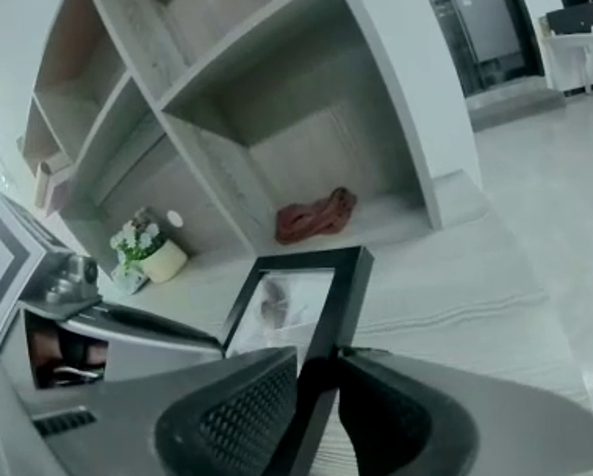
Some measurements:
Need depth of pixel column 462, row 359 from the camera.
12.8 cm
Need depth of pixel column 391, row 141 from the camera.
32.0 cm
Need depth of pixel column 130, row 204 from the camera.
60.5 cm
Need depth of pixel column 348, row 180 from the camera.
38.0 cm
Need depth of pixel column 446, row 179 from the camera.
30.7 cm
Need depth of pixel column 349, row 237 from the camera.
32.0 cm
